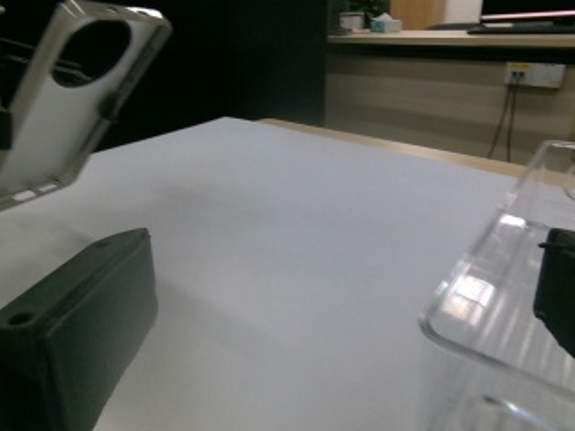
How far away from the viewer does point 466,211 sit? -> 13.9 in
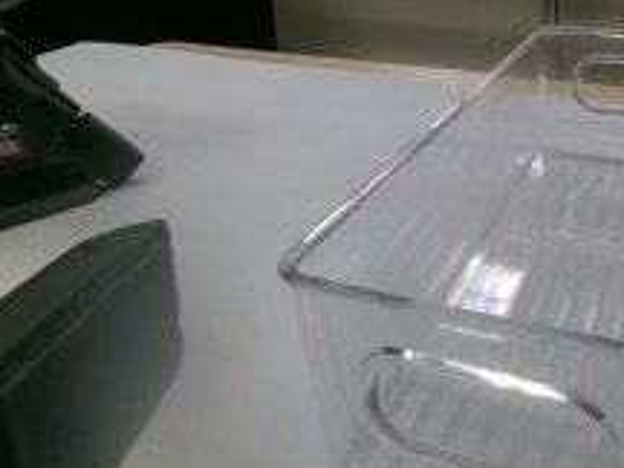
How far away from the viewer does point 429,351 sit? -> 5.4 in
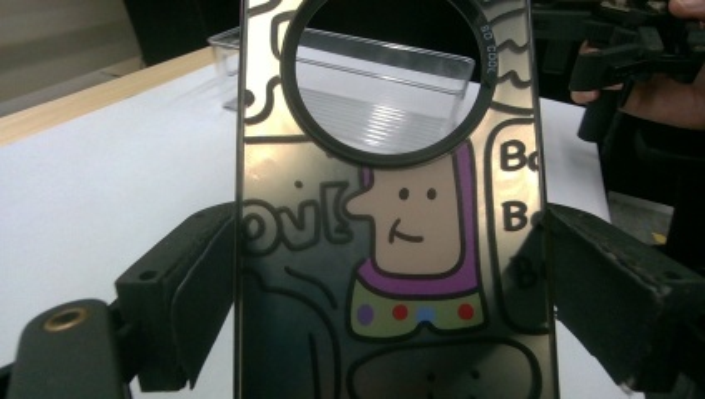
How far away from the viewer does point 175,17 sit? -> 47.6 in
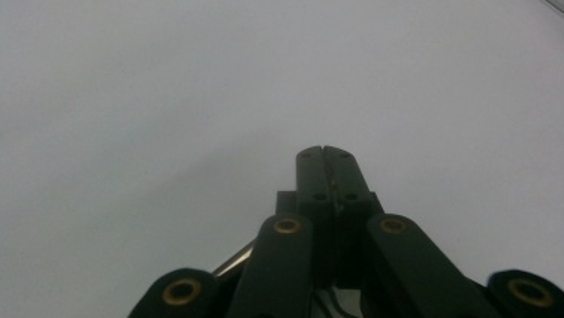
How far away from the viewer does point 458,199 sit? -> 5.9 in
